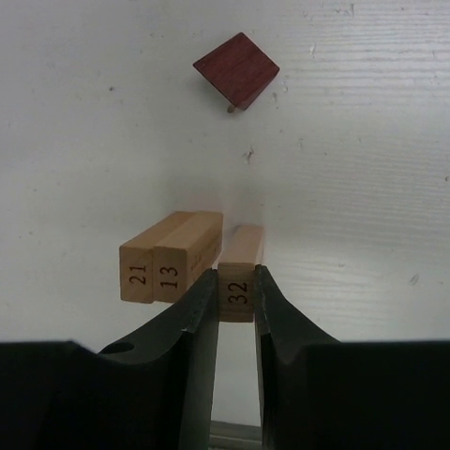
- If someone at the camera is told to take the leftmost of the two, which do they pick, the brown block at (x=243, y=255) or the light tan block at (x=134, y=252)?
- The light tan block
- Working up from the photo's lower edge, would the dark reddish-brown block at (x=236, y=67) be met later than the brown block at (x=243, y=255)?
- Yes
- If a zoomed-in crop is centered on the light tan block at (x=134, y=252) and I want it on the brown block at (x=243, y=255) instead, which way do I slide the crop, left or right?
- Right
